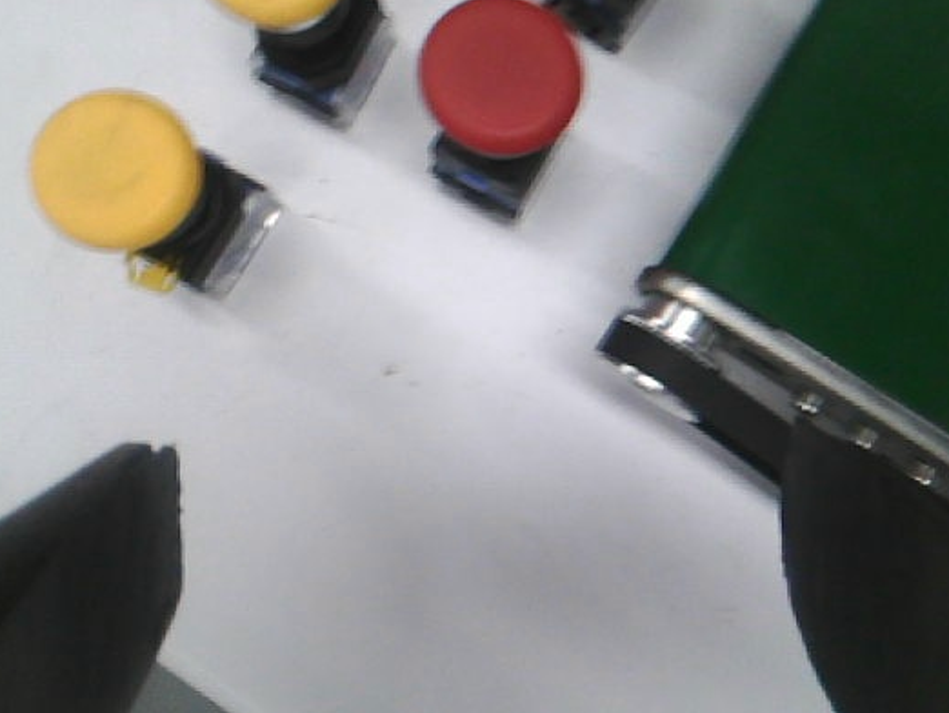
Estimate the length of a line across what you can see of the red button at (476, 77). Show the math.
Actual size ≈ 3.6 cm
Opposite edges: (420, 77), (580, 77)
Size in pixels = 580 − 420 = 160 px
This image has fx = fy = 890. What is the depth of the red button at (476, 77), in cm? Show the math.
Distance = focal length × actual size ÷ size in pixels = 890 × 3.6 ÷ 160 = 20.0 cm
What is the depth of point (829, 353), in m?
0.195
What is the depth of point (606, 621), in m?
0.255
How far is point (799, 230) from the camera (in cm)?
19.9
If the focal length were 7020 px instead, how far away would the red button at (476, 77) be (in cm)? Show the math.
Distance = focal length × actual size ÷ size in pixels = 7020 × 3.6 ÷ 160 = 157.9 cm
